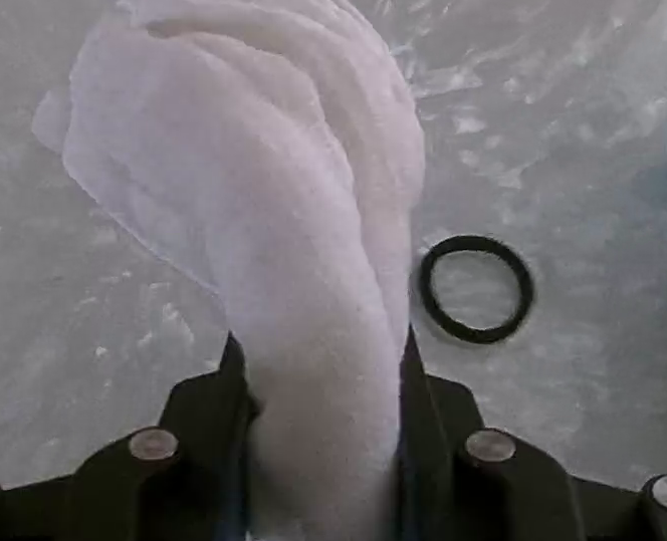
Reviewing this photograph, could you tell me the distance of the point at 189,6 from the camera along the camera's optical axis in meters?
0.110

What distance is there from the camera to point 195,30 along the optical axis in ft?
0.345

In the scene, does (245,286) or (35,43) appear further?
(35,43)

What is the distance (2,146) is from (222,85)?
6.93 inches

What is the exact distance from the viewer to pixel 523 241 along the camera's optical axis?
9.88 inches

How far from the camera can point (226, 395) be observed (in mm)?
94

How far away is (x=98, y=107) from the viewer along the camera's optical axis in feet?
0.337

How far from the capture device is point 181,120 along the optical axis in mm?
94

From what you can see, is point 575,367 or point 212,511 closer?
point 212,511

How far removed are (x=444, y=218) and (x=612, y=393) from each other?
0.337ft

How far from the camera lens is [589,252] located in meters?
0.255

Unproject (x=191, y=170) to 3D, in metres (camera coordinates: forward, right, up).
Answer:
(0.094, -0.022, 0.015)

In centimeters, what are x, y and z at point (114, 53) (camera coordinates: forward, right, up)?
(10.2, -4.0, 3.8)

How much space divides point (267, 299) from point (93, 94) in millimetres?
51

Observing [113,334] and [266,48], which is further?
[113,334]

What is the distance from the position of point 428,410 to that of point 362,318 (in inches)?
0.72

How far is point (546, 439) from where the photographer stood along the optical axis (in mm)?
223
